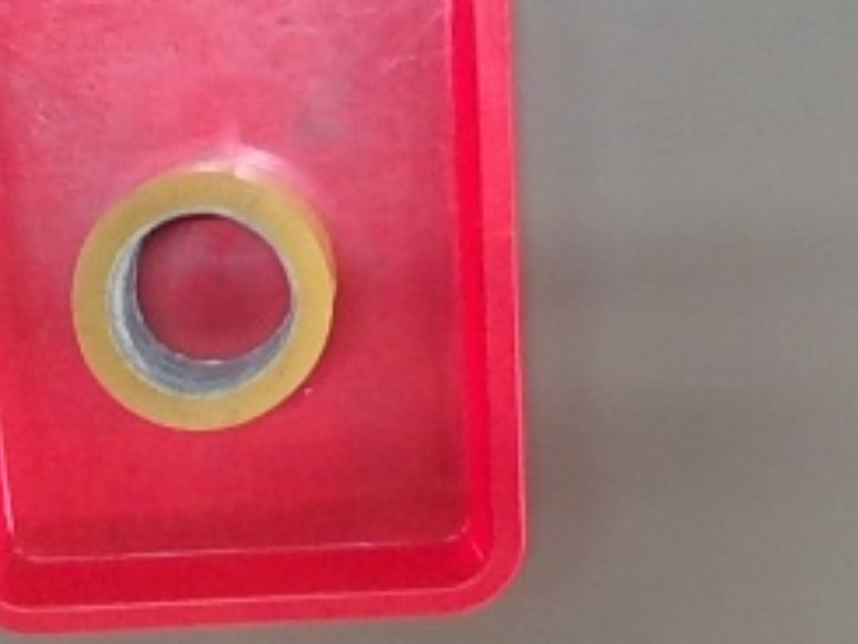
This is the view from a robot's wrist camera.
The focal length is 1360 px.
Let's figure out how wide the tape @ column 162, row 386 is. 111 mm.
How far does the red tray @ column 295, row 29 lie from the point of view of this shot? 599 mm.
